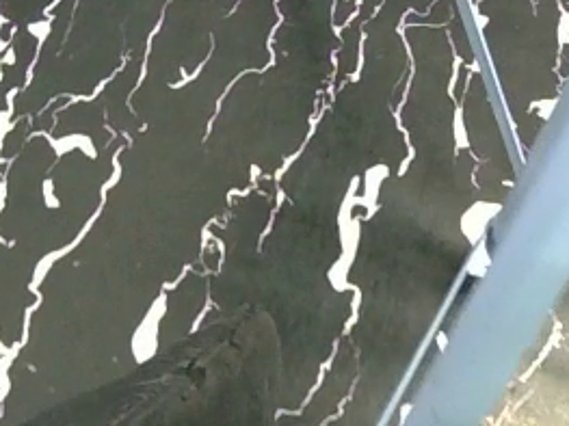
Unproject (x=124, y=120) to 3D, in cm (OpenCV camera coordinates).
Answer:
(-5.8, -3.5, 38.1)

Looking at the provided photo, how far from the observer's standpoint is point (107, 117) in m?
0.382

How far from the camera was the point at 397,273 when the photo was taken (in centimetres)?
35.6

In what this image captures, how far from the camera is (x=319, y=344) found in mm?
350

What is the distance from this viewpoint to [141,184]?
14.66 inches

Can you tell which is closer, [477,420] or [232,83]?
[477,420]

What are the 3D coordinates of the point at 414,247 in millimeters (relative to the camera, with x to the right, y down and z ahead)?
(50, 13, 358)

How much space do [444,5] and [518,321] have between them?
0.265 meters

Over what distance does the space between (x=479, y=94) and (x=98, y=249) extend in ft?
0.515

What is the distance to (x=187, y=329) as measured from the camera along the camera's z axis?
1.164 feet

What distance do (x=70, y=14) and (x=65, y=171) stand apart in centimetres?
6.6

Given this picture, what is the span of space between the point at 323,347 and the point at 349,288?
0.078ft

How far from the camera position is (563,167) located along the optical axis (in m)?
0.133

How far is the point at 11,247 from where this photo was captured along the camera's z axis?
1.206 feet

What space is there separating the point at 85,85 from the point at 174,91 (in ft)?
0.107

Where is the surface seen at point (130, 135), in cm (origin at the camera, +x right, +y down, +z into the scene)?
(-5.5, -2.9, 37.9)

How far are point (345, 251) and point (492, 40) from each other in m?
0.110

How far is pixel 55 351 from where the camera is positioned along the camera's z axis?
13.98 inches

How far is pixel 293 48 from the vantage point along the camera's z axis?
1.268ft
